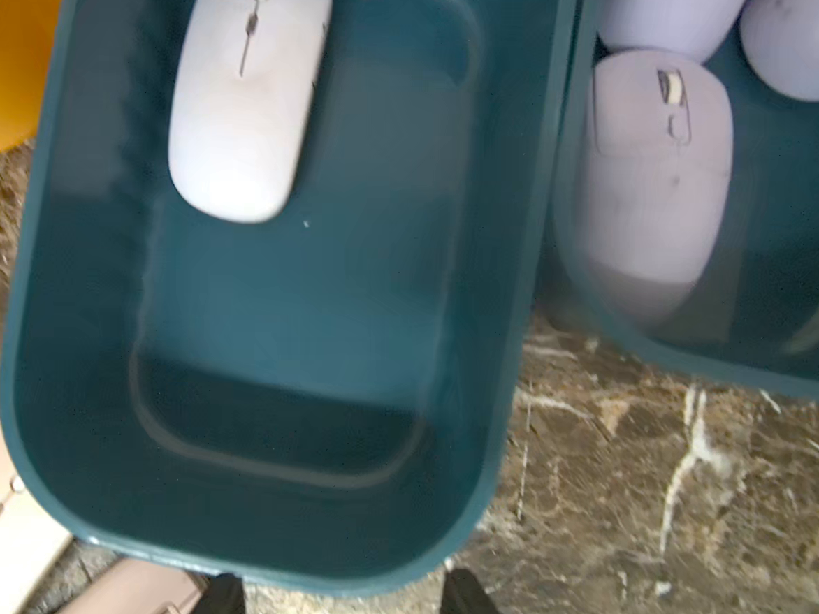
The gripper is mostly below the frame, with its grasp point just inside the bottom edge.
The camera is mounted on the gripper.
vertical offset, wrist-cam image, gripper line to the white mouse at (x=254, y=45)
Up by 3.9 in.
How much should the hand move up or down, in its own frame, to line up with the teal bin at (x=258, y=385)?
Down by 1.2 in.
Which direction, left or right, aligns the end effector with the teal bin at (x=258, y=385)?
Left.
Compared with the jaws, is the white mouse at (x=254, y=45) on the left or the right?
Left.
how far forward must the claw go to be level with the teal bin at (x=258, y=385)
4.7 in.
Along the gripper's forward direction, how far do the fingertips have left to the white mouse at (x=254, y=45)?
6.1 in.
